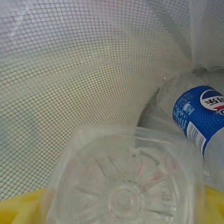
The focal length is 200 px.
**So how far away from us is the Pepsi bottle at (208, 116) in this picture? Roughly is fine.**
20 centimeters or so.

**Is the distance from the camera to point (62, 57) greater than the distance to point (211, 190)? (yes/no)**
Yes

**Compare point (112, 157) with point (18, 173): which one is closer to the camera?**
I'd say point (112, 157).

**Which object has the greater depth, point (92, 66) or point (54, 23)?**
Looks like point (92, 66).

